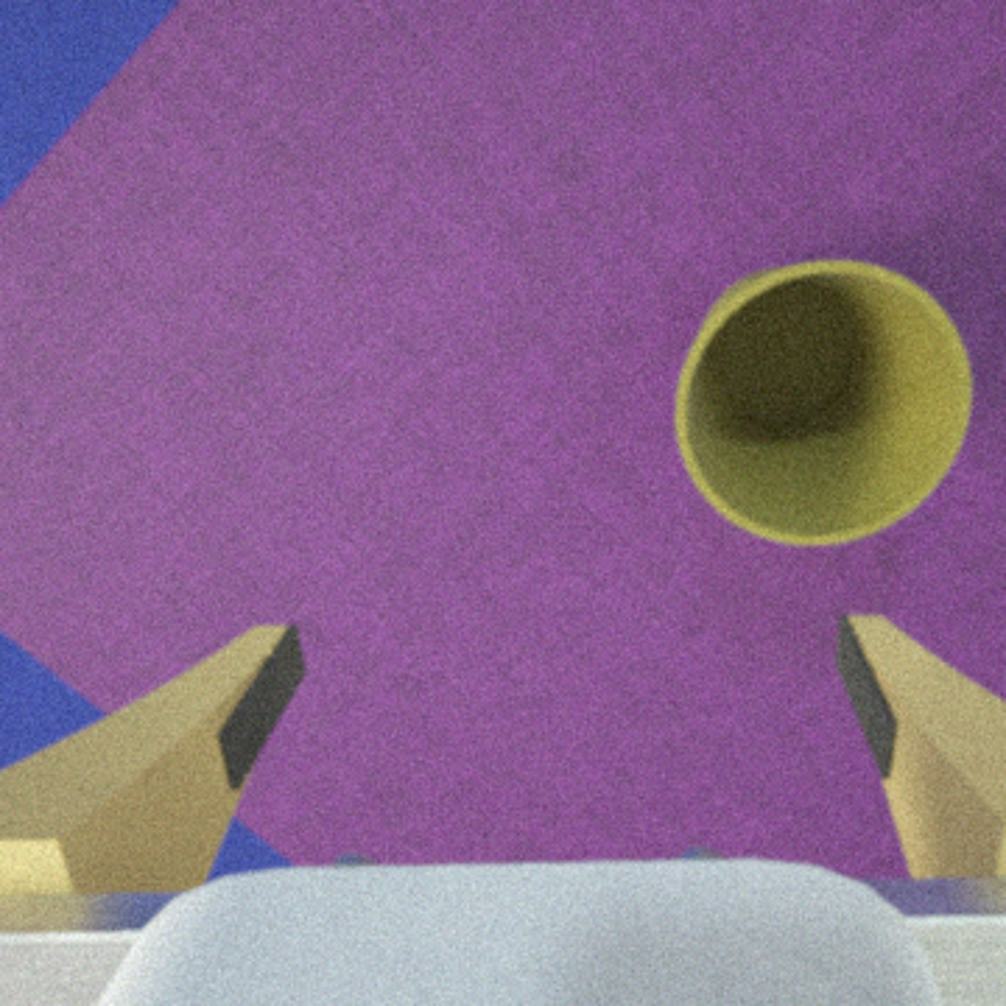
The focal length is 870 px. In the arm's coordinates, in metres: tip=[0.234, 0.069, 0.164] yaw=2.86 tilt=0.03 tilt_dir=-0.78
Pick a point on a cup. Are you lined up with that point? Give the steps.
Cup: at (822, 401)
Spot straight below the gripper: (608, 375)
Gap right in the image ≈ 0.083 m
Gap up in the image ≈ -0.009 m
Image right, in the arm's axes = (cos(yaw), sin(yaw)) = (cos(2.86), sin(2.86)) = (-0.961, 0.278)
Image up, in the arm's axes = (-sin(yaw), cos(yaw)) = (-0.278, -0.961)
Move = gap right × image right + gap up × image up = 0.083 × (-0.961, 0.278) + (-0.009) × (-0.278, -0.961) = (-0.077, 0.032) m
Target = tip + move = (0.234, 0.069) + (-0.077, 0.032) = (0.157, 0.101) m
Length of the move = √((-0.077)² + 0.032²) = 0.083 m
Lined up (within 0.02 m)? 0.083 ≥ 0.02, so no
